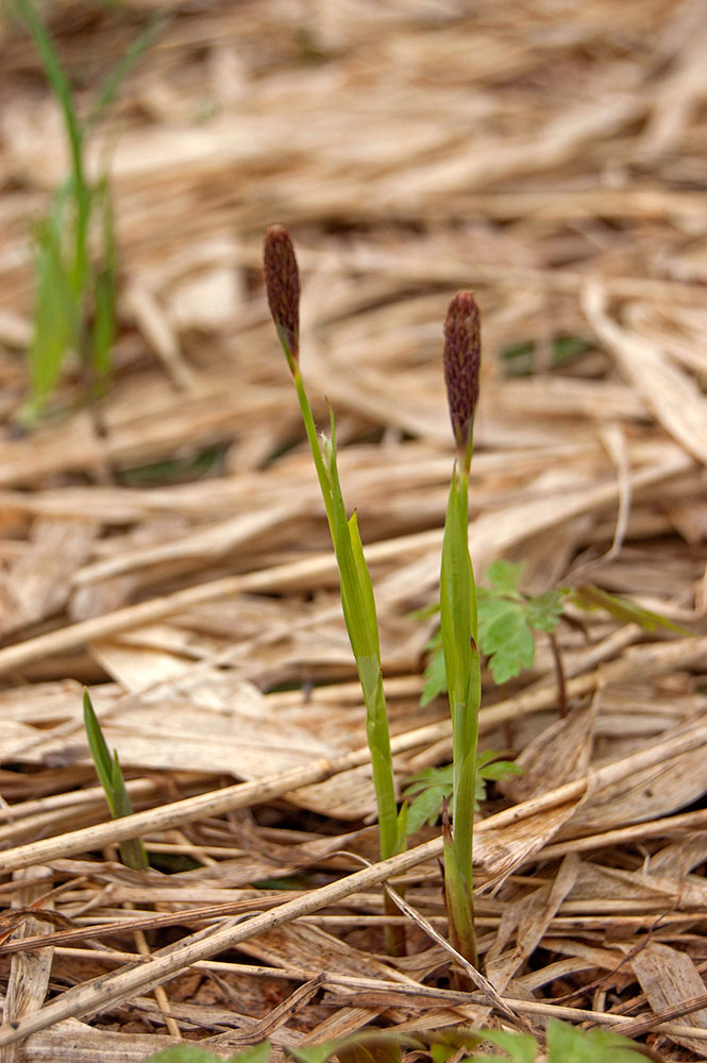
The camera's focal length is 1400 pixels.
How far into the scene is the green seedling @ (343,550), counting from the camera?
247 mm

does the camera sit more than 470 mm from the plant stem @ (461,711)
No

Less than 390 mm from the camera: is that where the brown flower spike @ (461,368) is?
Yes

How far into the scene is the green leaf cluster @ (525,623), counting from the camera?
288 mm

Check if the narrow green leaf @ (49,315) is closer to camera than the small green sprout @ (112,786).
No

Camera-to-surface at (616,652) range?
326 mm

